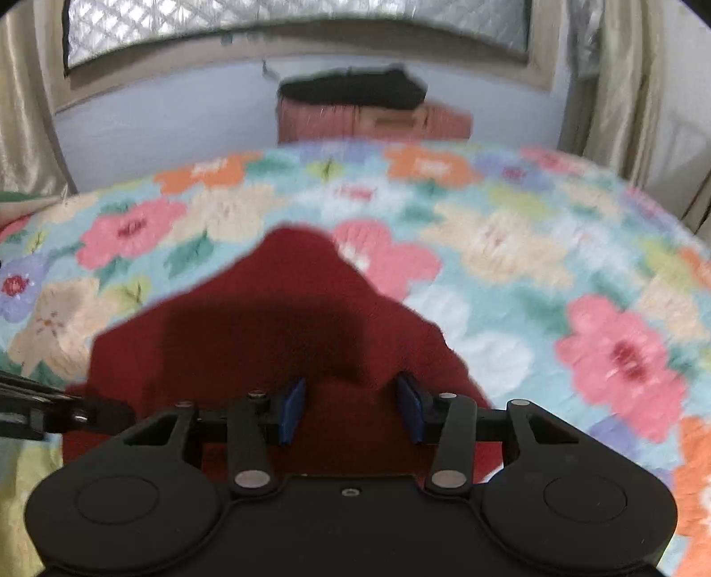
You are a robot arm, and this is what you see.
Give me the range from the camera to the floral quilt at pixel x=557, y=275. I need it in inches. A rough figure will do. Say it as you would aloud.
twelve inches
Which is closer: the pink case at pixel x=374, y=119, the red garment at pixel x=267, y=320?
the red garment
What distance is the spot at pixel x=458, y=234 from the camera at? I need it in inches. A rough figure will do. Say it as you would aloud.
thirteen inches
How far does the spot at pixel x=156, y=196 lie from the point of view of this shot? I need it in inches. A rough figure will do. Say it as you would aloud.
seventeen inches
